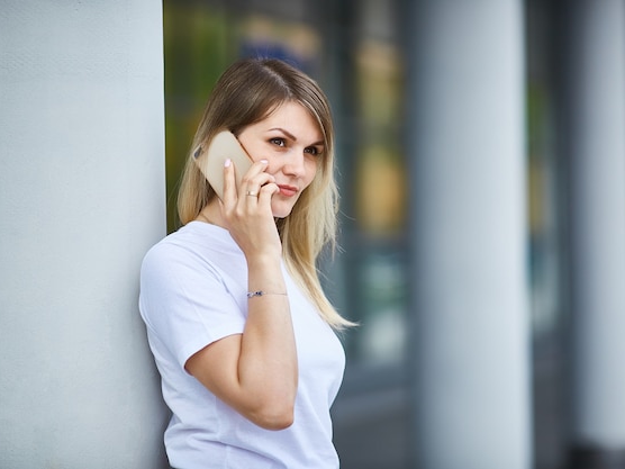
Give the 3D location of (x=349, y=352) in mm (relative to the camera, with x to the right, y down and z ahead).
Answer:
(459, 1482, 10984)

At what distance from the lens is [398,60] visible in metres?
12.2

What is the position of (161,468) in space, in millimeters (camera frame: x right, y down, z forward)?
(-416, 644, 2408)

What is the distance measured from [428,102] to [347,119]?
229 inches

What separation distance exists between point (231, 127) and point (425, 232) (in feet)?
10.5

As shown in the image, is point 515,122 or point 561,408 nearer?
point 515,122

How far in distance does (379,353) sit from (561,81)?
4.66m

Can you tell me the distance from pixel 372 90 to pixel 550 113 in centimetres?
550

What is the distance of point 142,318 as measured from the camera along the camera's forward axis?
2301mm

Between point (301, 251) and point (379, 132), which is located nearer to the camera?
point (301, 251)

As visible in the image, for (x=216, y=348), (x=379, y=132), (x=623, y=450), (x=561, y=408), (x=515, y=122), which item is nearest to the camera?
(x=216, y=348)

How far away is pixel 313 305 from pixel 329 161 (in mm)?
422

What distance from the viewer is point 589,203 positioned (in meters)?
8.01

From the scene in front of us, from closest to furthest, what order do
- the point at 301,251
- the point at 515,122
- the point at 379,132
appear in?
1. the point at 301,251
2. the point at 515,122
3. the point at 379,132

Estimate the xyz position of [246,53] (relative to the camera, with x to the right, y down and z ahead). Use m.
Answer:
(-0.72, -1.98, 9.59)

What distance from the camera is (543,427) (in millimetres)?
8992

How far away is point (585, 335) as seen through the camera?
8055 millimetres

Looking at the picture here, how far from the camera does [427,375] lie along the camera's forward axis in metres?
5.34

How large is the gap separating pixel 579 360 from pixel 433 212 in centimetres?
343

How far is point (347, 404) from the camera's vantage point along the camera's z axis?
10.1 metres

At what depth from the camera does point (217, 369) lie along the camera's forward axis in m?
2.01

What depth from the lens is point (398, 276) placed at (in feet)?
39.4
